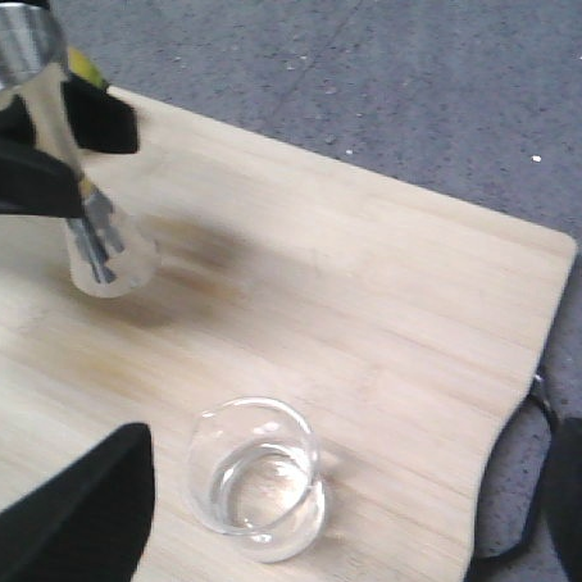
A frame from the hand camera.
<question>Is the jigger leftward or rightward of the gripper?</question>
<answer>left</answer>
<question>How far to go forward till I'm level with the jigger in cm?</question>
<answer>12.5</answer>
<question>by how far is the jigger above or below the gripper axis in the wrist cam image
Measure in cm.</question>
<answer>7.1 up</answer>
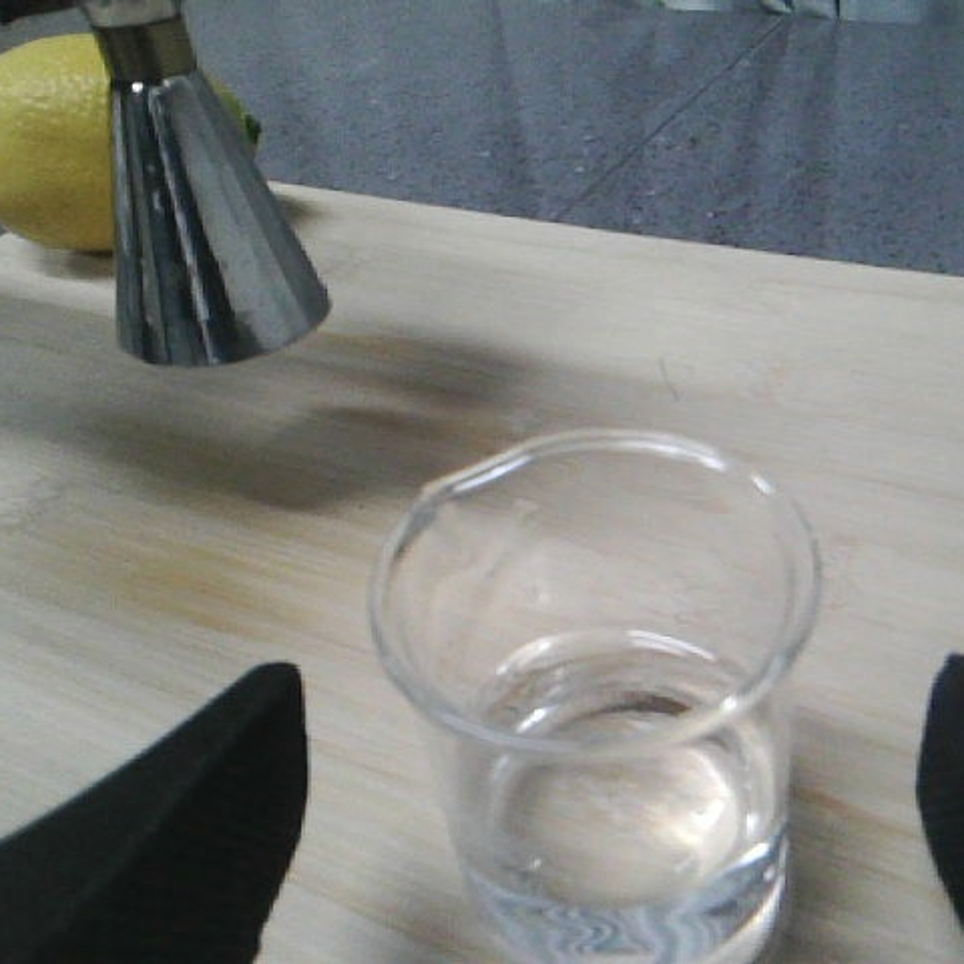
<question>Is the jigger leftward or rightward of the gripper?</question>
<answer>left</answer>
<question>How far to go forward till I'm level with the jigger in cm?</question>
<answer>9.4</answer>
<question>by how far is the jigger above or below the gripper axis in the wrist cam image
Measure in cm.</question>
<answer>3.6 up</answer>
